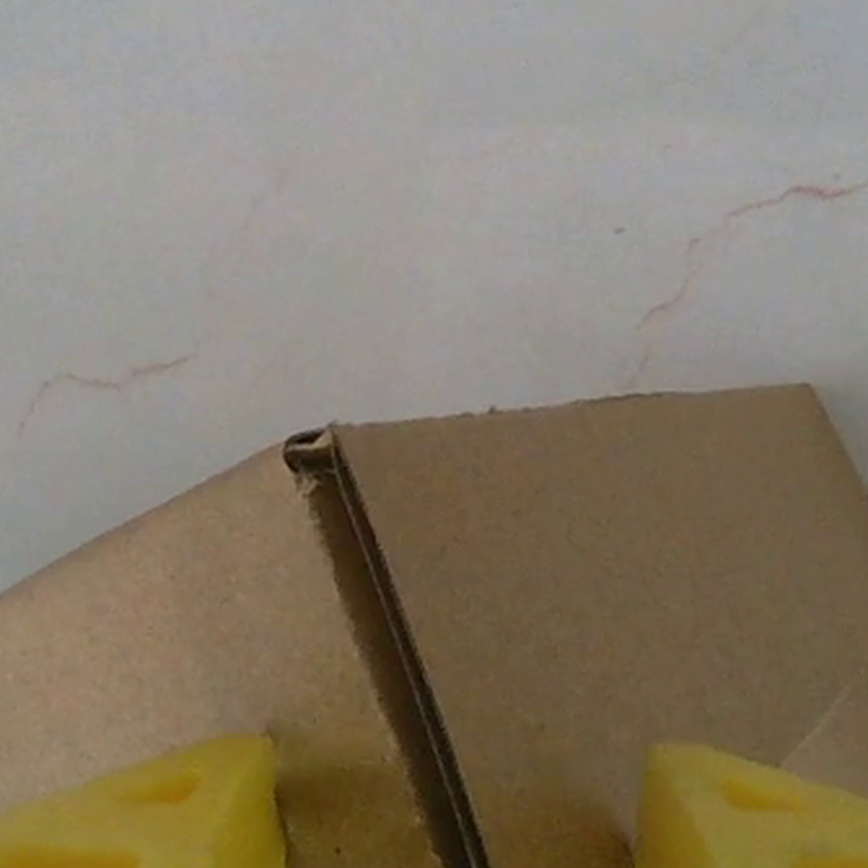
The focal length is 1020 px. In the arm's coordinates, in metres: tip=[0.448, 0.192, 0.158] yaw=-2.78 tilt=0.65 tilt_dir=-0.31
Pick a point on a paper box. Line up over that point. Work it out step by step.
Paper box: at (483, 656)
Spot straight below the gripper: (465, 786)
Error right in the picture ≈ -0.001 m
Error up in the picture ≈ 0.012 m
Picture right, in the arm's axes = (cos(yaw), sin(yaw)) = (cos(-2.78), sin(-2.78)) = (-0.935, -0.354)
Picture up, in the arm's axes = (-sin(yaw), cos(yaw)) = (0.354, -0.935)
Move = error right × picture right + error up × picture up = -0.001 × (-0.935, -0.354) + 0.012 × (0.354, -0.935) = (0.005, -0.011) m
New position = tip + move = (0.448, 0.192) + (0.005, -0.011) = (0.453, 0.181) m
Distance to move = √(0.005² + (-0.011)²) = 0.012 m
Lined up before the move (within 0.02 m)? 0.012 < 0.02, so yes
